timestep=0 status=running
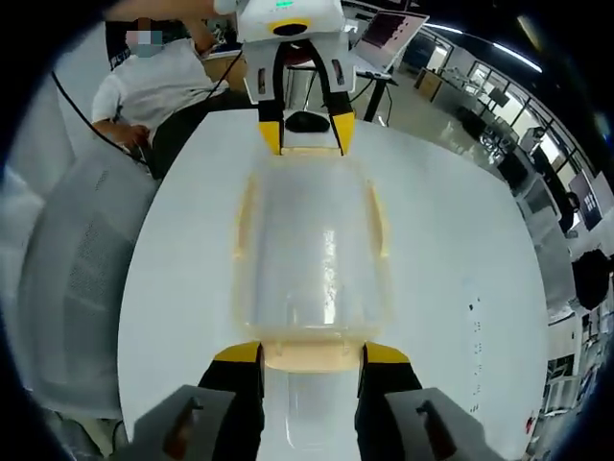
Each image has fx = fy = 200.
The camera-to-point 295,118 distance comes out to 382 millimeters.
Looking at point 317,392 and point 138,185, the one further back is point 138,185.
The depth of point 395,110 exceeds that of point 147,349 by 1974 millimeters.
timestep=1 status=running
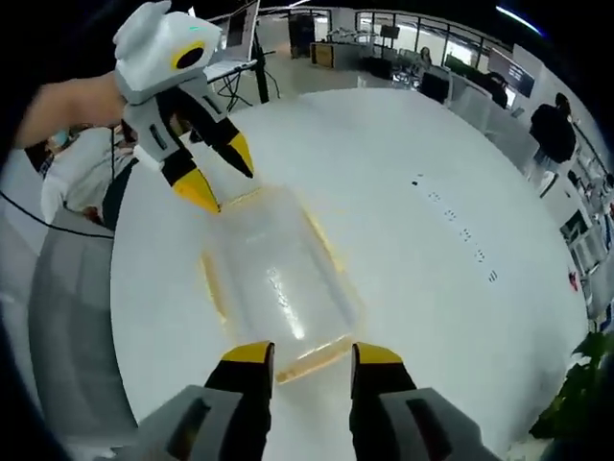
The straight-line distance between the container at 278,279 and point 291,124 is 374 millimeters.
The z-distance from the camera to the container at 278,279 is 238 millimeters.
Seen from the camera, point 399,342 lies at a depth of 195 millimeters.
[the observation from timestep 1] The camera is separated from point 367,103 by 493 millimeters.
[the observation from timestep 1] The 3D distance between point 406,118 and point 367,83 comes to 3453 millimeters.
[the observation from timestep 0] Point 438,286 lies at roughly 279 millimeters from the camera.
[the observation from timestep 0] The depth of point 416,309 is 258 millimeters.
